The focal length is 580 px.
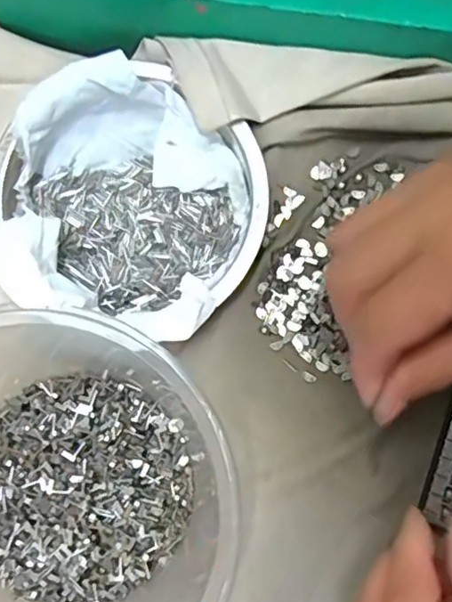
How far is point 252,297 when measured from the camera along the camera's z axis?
26.8 cm

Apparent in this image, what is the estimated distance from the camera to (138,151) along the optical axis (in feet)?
0.931

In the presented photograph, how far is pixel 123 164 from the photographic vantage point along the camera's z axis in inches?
11.18

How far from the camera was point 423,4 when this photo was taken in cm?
24.4

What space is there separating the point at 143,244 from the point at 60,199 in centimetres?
4.6

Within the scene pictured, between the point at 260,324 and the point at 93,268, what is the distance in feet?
0.273

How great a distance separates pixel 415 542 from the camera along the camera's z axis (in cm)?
19.7

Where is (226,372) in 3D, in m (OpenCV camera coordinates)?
(0.000, 0.033, 0.262)

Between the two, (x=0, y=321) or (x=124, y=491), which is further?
(x=124, y=491)

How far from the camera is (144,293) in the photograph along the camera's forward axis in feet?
0.894

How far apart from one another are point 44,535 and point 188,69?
21.0cm

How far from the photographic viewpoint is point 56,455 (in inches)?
9.65

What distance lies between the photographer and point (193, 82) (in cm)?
26.0

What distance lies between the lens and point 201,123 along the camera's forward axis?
26.1cm

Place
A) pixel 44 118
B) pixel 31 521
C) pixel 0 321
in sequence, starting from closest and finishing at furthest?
pixel 0 321 < pixel 31 521 < pixel 44 118

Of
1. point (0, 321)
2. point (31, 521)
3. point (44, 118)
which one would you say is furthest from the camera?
point (44, 118)

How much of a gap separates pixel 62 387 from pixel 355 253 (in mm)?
142

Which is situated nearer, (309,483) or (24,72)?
(309,483)

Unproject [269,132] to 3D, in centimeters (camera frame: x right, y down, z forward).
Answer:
(2.0, -7.6, 26.6)

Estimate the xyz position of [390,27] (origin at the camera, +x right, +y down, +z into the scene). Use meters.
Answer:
(0.069, -0.114, 0.247)

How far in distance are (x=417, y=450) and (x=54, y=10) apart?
25.9 centimetres

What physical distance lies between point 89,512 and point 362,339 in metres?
0.135

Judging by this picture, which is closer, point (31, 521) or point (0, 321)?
point (0, 321)
